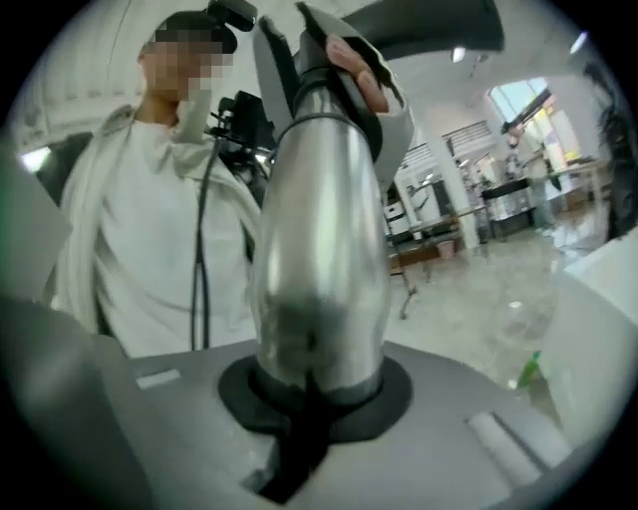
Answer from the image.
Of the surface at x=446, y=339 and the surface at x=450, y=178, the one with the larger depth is the surface at x=450, y=178.
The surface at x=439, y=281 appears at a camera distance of 1.6 metres.
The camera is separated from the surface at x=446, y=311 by 1.1 metres.
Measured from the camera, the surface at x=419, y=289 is 1.7 metres away.
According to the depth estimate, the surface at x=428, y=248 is 2.3 metres from the camera.
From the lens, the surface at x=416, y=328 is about 1.1 metres away.
